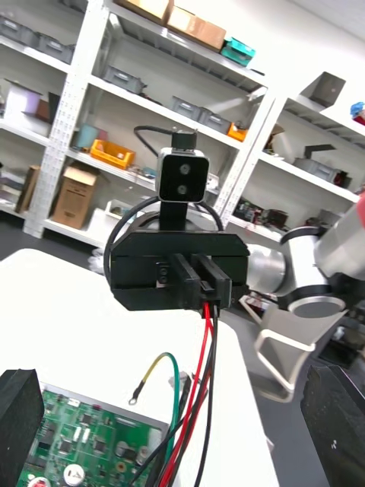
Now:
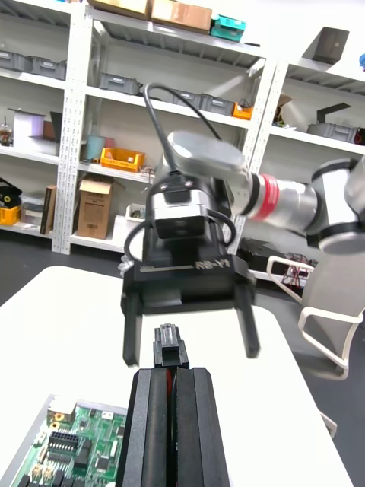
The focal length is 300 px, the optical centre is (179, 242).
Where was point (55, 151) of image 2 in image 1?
[45, 132]
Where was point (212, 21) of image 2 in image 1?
[224, 42]
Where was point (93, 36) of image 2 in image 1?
[107, 28]
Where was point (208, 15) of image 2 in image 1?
[222, 35]
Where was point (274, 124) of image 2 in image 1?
[264, 150]
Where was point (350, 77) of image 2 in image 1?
[339, 122]
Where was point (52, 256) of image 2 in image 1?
[22, 236]
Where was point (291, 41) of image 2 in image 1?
[293, 77]
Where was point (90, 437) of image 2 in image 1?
[55, 420]
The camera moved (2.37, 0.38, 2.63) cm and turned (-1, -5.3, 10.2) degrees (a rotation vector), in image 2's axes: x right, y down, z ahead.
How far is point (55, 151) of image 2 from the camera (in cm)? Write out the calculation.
Match in image 1: (45, 132)
Lens distortion: small
With the camera's turn undone = (45, 132) rotated by (1, 5.3, -10.2) degrees = (59, 153)
Shift in x = 59 - 55 = 4 px, too small to triangulate
Depth by eye ≈ 232.0 cm
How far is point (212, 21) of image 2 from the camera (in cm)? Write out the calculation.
Match in image 1: (224, 42)
Lens distortion: small
With the camera's turn undone = (224, 42) rotated by (1, 5.3, -10.2) degrees = (216, 24)
Shift in x = 216 - 212 = 4 px, too small to triangulate
Depth by eye ≈ 196.3 cm
